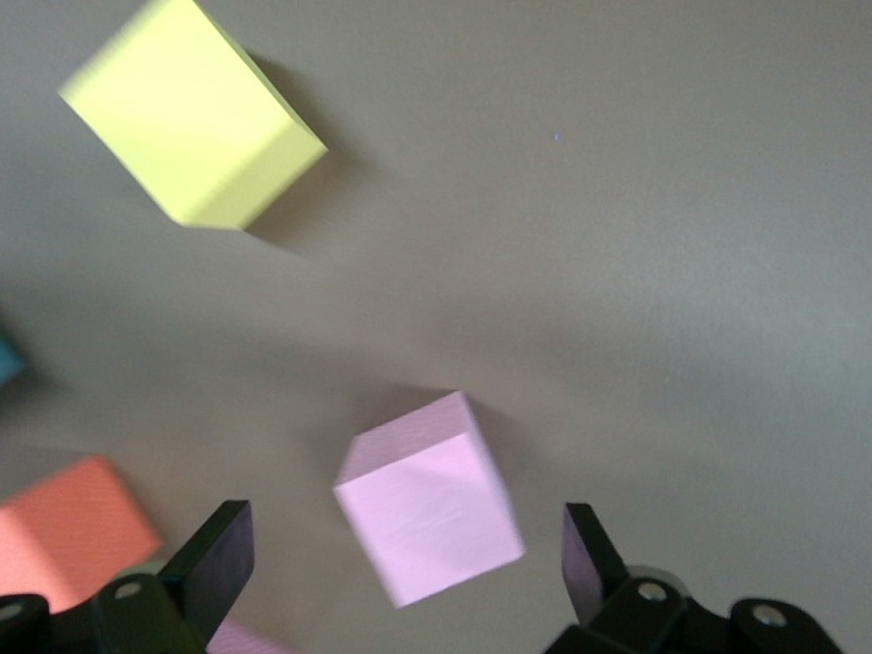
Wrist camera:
Seen from the wrist camera, if the arm fetches the yellow block located at (170, 94) and brings it back to the gripper's starting point, is the trip back a move to the left?
no
Suppose the pink block located at (418, 491) is centered in the frame; which way should the camera turn to center the yellow block located at (170, 94) instead, right or left?
left
Does a push to the right in the image carry the orange block located at (74, 530) away from or toward the pink block located at (418, 491)?
toward
If the photo were flipped upside down, which of the pink block located at (418, 491) or the yellow block located at (170, 94) would end up nearer the bottom edge?
the yellow block
